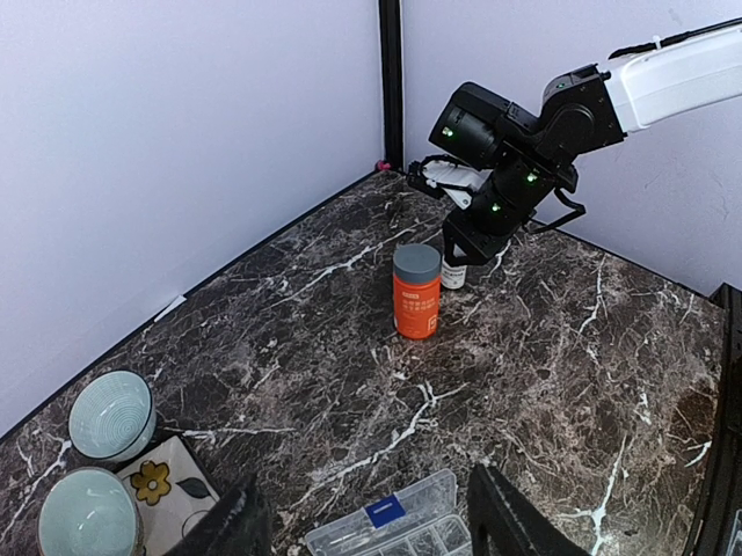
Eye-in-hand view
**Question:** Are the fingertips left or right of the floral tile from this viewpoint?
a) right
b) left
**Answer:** a

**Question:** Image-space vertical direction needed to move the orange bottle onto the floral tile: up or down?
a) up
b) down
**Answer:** b

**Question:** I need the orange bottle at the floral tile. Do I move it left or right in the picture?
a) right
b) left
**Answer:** b

